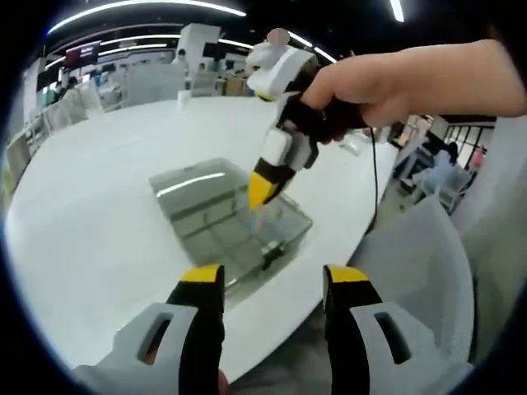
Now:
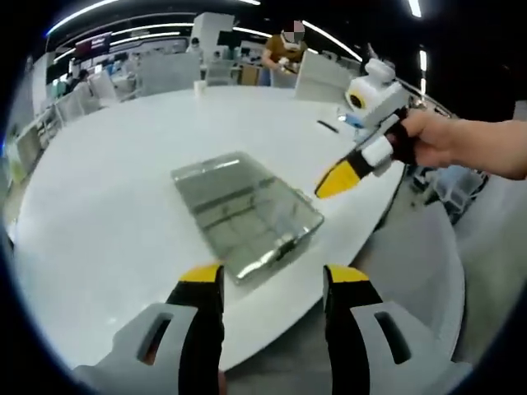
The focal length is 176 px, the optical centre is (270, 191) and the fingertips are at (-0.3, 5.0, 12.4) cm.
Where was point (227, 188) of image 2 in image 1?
[207, 194]
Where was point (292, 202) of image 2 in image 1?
[276, 206]
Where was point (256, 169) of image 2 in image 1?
[237, 174]
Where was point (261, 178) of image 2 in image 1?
[242, 183]
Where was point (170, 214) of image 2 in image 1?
[149, 222]
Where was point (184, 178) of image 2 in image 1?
[162, 185]
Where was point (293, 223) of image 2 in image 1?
[279, 228]
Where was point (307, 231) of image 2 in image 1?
[295, 236]
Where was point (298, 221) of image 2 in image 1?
[284, 226]
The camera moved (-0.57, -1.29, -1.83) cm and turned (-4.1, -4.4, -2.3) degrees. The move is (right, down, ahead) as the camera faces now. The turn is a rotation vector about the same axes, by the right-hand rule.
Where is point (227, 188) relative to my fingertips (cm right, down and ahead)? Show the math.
Same point in image 1: (207, 194)
Lens distortion: small
With the camera's turn undone = (207, 194) rotated by (4.1, 4.4, 2.3) degrees = (222, 179)
Disparity in y = 179 − 188 = -9 px, too small to triangulate
Estimated depth ≈ 29.1 cm
Right of the camera = (x − centre x) × depth ÷ focal length = (227 − 270) × 29.1 ÷ 176 = -7.1 cm
Down from the camera = (y − centre y) × depth ÷ focal length = (188 − 191) × 29.1 ÷ 176 = -0.5 cm
From the fingertips = (right, down, depth) − fingertips = (-7.1, -0.5, 29.1) − (-0.3, 5.0, 12.4) = (-6.8, -5.5, 16.7) cm
If I closed now, would that point be between the fingertips? no
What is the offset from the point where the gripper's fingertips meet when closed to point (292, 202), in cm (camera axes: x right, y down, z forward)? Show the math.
Same point in image 1: (276, 206)
Lens distortion: small
With the camera's turn undone = (276, 206) rotated by (4.1, 4.4, 2.3) degrees = (289, 194)
Disparity in y = 194 − 202 = -8 px, too small to triangulate
Estimated depth ≈ 29.8 cm
Right of the camera ≈ 3.8 cm
Down from the camera ≈ 1.7 cm
From the fingertips = (right, down, depth) − fingertips = (3.8, 1.7, 29.8) − (-0.3, 5.0, 12.4) = (4.1, -3.3, 17.4) cm
If I closed now, would that point be between the fingertips? no
